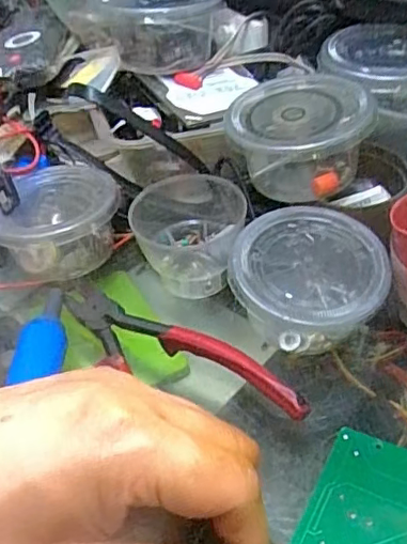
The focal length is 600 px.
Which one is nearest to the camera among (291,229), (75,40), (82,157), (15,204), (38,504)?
(38,504)

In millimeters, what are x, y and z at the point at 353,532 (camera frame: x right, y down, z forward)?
(57, 100, 221)

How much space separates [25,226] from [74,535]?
20.8 centimetres

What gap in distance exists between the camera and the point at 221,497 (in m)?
0.18

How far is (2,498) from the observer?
6.61 inches

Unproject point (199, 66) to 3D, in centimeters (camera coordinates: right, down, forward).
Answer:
(-0.2, -13.1, 39.4)

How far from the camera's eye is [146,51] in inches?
15.33

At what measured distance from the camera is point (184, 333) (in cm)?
30.1

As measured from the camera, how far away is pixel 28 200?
36.1cm

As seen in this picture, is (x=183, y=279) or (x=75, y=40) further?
(x=75, y=40)

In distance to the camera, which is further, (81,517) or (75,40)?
(75,40)

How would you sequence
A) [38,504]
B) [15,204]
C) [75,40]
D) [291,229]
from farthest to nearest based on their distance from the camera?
[75,40] > [15,204] > [291,229] > [38,504]

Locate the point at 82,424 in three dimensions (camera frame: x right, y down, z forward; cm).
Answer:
(-3.6, 4.5, 17.7)

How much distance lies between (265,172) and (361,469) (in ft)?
0.57

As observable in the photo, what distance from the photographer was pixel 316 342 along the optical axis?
30.5cm

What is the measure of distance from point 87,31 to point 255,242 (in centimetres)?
22.0

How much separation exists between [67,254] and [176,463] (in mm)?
202

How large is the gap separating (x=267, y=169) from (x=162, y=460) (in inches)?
8.18

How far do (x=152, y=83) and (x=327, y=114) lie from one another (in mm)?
126

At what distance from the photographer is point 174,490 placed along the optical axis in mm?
177

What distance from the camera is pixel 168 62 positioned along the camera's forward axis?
0.38 meters

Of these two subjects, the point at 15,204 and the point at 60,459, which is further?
the point at 15,204

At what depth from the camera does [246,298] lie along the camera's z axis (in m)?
0.29
